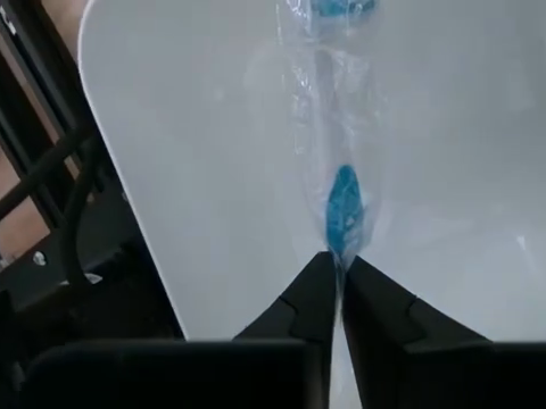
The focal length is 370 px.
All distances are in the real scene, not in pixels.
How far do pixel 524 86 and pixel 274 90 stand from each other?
0.099 m

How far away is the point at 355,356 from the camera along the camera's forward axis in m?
0.087

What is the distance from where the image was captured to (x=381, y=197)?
162mm

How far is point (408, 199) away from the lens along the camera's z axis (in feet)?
0.517

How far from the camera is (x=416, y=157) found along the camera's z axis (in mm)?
151

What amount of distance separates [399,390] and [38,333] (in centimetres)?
17.4

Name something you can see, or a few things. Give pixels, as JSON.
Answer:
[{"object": "clear-wrapped blue-and-white toothbrush", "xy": [329, 135]}]

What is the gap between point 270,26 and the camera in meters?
0.156

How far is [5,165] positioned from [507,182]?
30.7 cm

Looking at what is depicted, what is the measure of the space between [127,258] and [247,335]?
0.175 meters

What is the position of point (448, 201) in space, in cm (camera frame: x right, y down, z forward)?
(7.5, -0.1, 15.1)

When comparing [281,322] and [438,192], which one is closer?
[281,322]

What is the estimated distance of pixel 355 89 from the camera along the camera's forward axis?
0.153m

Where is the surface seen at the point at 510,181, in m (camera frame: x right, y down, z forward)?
(0.095, -0.009, 0.139)

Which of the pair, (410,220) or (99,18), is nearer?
(99,18)

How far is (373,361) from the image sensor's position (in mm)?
71

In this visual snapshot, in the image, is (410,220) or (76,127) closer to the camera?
(410,220)

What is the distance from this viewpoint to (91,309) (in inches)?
7.53
